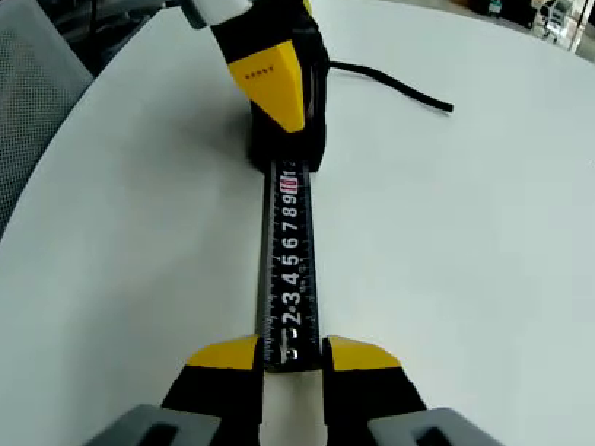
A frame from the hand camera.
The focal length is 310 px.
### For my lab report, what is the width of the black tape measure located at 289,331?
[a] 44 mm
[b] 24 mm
[b]

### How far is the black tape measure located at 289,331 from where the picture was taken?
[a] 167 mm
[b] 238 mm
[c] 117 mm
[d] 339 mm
[c]

